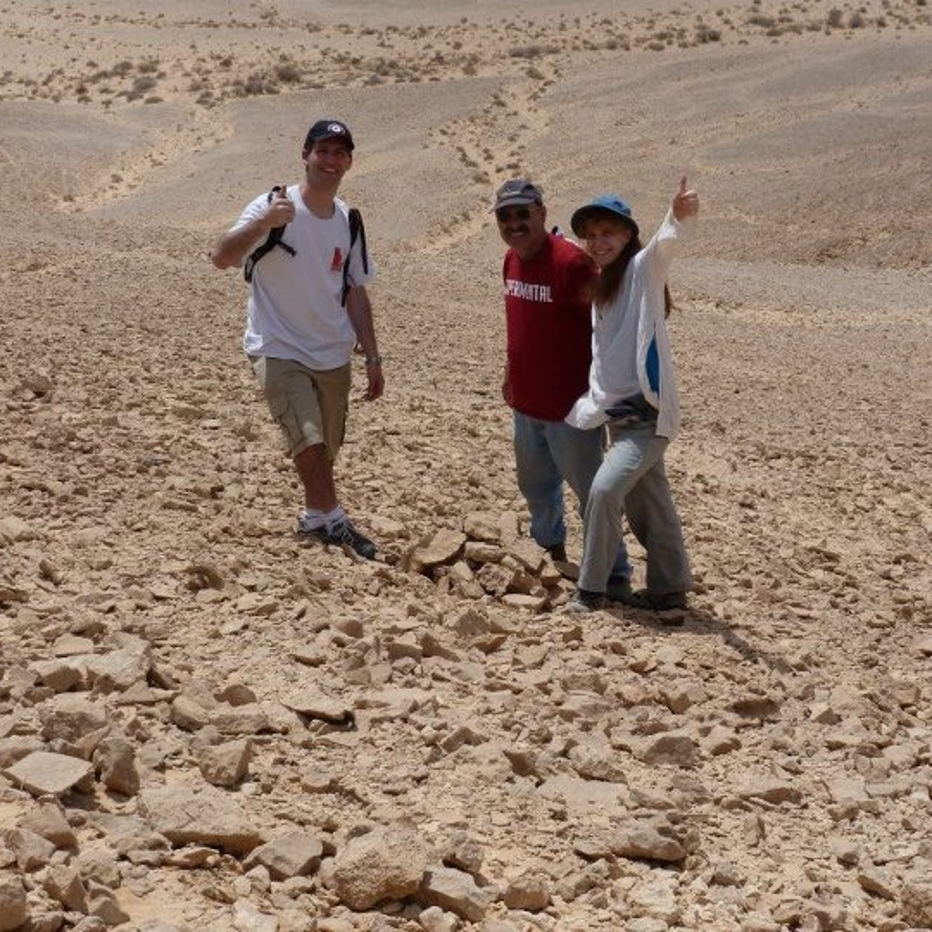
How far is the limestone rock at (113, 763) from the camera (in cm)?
360.7
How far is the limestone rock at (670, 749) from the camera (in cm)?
435.2
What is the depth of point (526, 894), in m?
3.445
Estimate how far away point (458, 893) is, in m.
3.354
